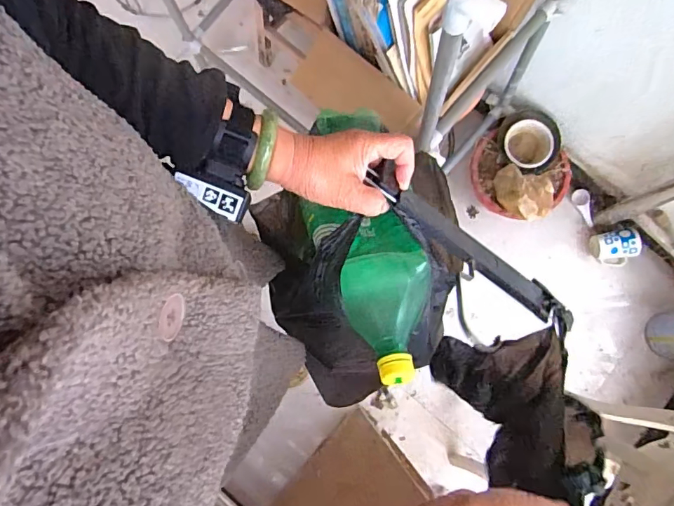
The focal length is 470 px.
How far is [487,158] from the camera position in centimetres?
122.1

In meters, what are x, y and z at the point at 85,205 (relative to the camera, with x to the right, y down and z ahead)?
(-0.109, -0.021, 0.203)

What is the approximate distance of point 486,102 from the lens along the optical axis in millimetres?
1274

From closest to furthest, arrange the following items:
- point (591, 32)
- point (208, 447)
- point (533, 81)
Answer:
point (208, 447) < point (591, 32) < point (533, 81)

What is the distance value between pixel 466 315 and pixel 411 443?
1.217 feet

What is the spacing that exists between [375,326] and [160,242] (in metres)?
0.230

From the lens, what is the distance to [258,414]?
18.14 inches

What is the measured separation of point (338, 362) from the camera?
54.7cm

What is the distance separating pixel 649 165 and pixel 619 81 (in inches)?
8.83

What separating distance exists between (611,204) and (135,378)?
1.385m

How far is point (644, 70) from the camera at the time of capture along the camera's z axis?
0.985m

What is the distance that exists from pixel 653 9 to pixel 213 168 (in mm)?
919

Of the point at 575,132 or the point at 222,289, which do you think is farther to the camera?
the point at 575,132

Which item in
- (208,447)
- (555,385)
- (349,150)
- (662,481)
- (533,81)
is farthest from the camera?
(533,81)

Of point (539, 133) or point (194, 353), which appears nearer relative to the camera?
point (194, 353)

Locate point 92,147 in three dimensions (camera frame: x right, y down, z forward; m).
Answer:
(-0.112, -0.048, 0.215)

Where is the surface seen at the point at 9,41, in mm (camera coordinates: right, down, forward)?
(-131, -85, 188)

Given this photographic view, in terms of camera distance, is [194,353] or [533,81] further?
[533,81]

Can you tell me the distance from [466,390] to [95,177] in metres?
0.445

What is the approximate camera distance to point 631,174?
3.842 ft

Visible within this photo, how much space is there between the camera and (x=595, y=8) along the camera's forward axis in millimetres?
912

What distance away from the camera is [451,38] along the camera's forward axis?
521 millimetres

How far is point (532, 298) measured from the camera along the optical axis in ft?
1.624
